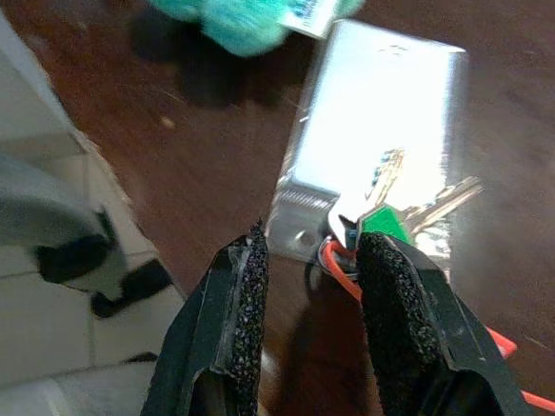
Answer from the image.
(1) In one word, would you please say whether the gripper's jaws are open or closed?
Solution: Open
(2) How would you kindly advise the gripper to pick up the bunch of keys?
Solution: Close the jaws gently around the key ring or the red strap and lift slowly so that the keys don't snag.
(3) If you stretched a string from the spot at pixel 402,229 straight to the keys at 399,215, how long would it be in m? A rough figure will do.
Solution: 0.01m
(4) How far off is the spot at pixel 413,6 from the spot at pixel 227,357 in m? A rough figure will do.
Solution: 0.18m
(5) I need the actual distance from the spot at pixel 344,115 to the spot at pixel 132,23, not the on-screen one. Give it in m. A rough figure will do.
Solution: 0.10m
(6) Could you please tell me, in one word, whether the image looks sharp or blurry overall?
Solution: Blurry
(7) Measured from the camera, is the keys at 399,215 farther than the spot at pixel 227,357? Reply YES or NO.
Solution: YES
